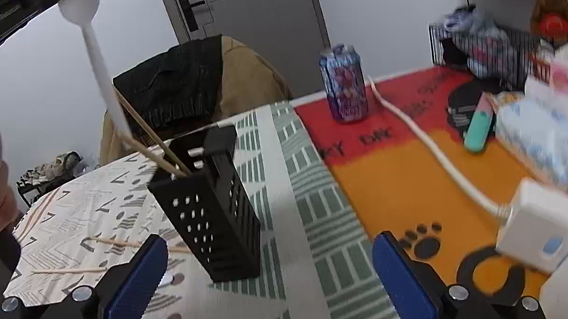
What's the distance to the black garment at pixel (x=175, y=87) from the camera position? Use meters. Approx. 0.64 m.
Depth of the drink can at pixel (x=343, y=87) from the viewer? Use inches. Approx. 16 in.
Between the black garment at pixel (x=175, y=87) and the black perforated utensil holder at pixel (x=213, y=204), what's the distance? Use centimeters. Approx. 51 cm.
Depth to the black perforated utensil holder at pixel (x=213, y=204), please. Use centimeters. Approx. 20 cm.
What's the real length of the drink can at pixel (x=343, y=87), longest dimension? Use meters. Approx. 0.12 m.
